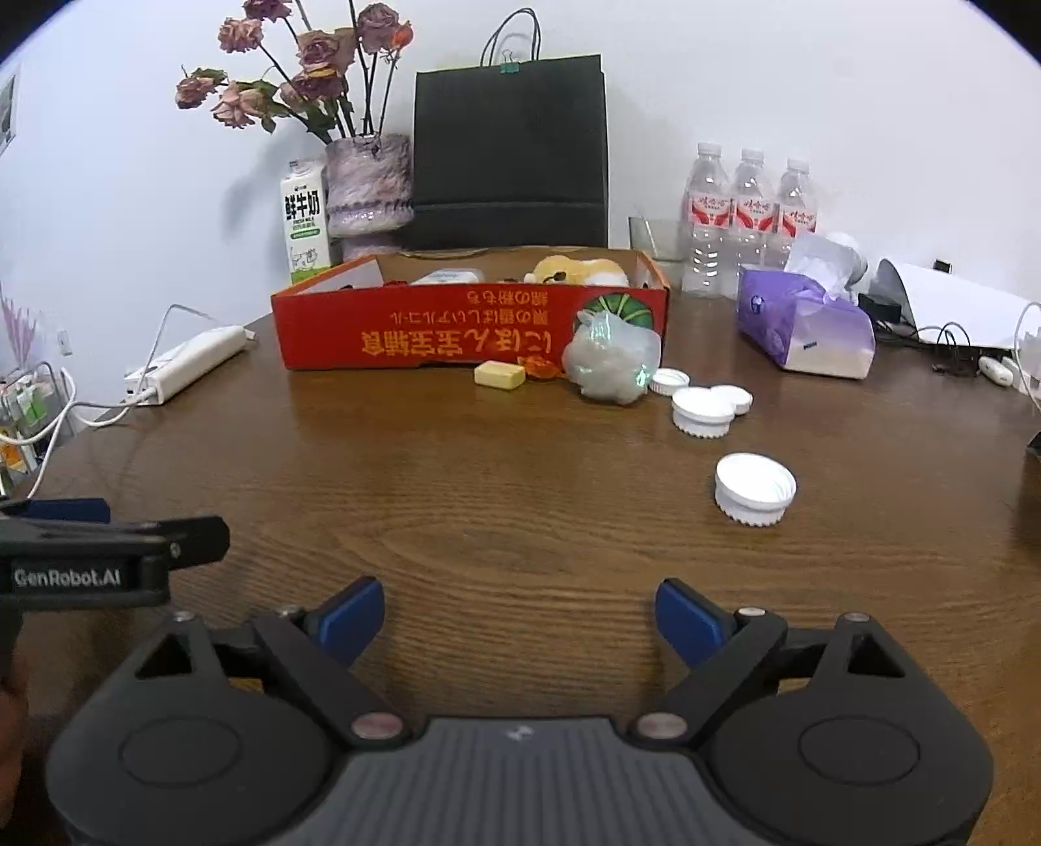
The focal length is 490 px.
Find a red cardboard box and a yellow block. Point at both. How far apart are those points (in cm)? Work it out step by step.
Red cardboard box: at (359, 312), depth: about 34.6 cm
Yellow block: at (496, 374), depth: about 33.2 cm
Gap in the image plane: about 12.2 cm
Depth gap = 34.6 - 33.2 = 1.4 cm
Distance = sqrt(gap in the image plane^2 + depth gap^2) = sqrt(12.2^2 + 1.4^2) = 12.3 cm
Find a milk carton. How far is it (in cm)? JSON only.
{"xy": [305, 183], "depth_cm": 56.6}
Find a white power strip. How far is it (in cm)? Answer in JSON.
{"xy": [171, 371], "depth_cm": 35.7}
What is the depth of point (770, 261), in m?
0.554
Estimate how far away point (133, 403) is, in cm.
32.1
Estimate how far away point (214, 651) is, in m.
0.069
